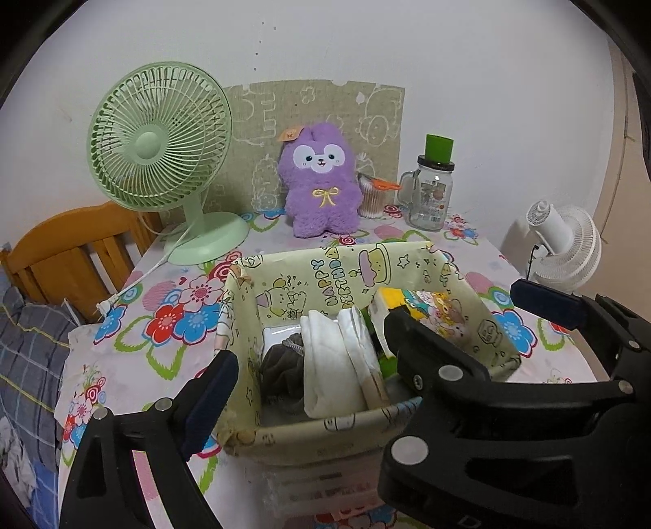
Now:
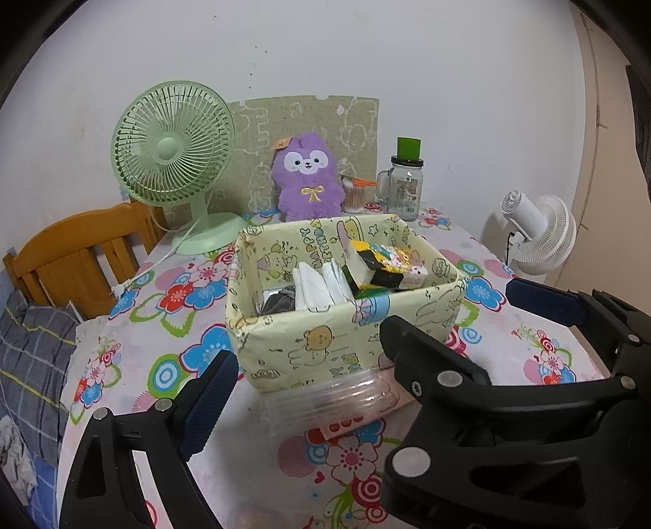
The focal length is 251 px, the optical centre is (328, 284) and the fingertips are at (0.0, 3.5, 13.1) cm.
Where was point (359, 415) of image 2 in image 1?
[372, 500]
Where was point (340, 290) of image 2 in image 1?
[362, 354]
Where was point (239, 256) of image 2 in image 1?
[230, 302]
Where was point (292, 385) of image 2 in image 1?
[299, 463]
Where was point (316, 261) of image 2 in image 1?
[330, 298]
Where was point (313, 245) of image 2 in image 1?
[328, 280]
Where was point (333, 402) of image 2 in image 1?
[345, 485]
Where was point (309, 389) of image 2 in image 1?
[317, 469]
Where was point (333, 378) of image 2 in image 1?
[346, 459]
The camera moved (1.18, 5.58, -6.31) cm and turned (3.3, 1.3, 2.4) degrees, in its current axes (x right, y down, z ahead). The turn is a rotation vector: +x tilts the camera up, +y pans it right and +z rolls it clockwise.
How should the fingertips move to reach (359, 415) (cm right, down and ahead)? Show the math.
Same point in image 1: (372, 500)
Lens distortion: too large to triangulate
Estimated depth ≈ 18.9 cm
Right of the camera ≈ 2.6 cm
Down from the camera ≈ 11.0 cm
Offset = (right, down, depth) − fingertips = (2.6, 11.0, 18.9) − (0.0, 3.5, 13.1) = (2.6, 7.5, 5.8) cm
Between the fingers? no
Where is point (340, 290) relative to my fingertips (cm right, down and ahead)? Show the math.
Same point in image 1: (362, 354)
Lens distortion: small
Corrected for the turn = (362, 354) rotated by (-3.3, -1.3, -2.4) degrees = (360, 368)
Disparity in y = 368 − 290 = 78 px
Pixels from centre = 368 − 284 = 84 px
Depth = (focal length × move down − pixels from centre × move ahead) / disparity = (251 × 5.58 − 84 × (-6.31)) / 78 = (1400.58 − (-530.04)) / 78 = 1930.62 / 78 = 24.8 cm
Right of the camera = (x − centre x) × depth / focal length = (340 − 328) × 24.8 / 251 = 1.2 cm
Down from the camera = (y − centre y) × depth / focal length = (290 − 284) × 24.8 / 251 = 0.6 cm
Offset = (right, down, depth) − fingertips = (1.2, 0.6, 24.8) − (0.0, 3.5, 13.1) = (1.2, -2.9, 11.7) cm
Between the fingers? no
